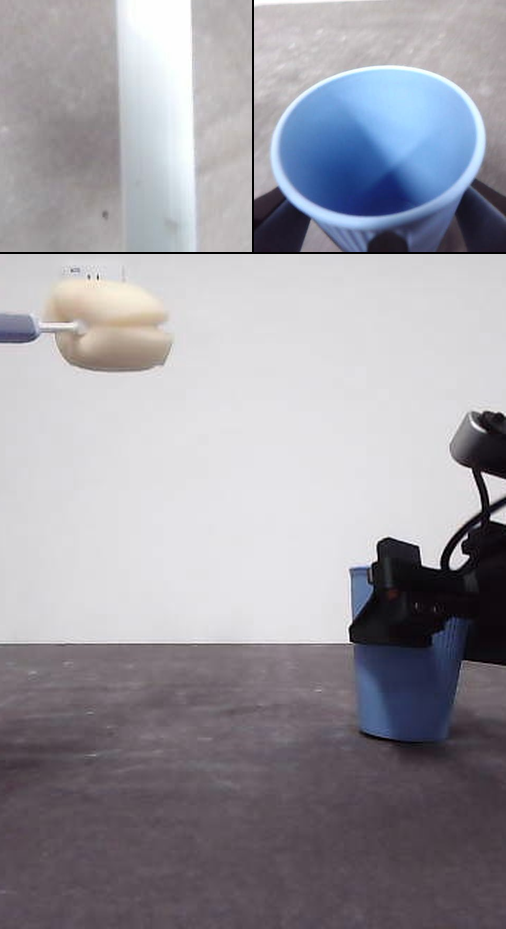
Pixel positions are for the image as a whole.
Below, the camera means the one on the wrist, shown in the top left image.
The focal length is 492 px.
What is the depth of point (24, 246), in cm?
32.7
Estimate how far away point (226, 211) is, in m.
0.34
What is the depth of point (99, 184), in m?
0.34
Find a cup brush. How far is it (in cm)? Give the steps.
Position in the image: (154, 127)
Endpoints: (122, 191), (195, 190)
Apparent size = sqrt((195 - 122)^2 + (191 - 190)^2) = 73 px
Physical size: about 1.7 cm
Depth = focal length * physical size / apparent size = 492 * 1.7 / 73 = 11.5 cm
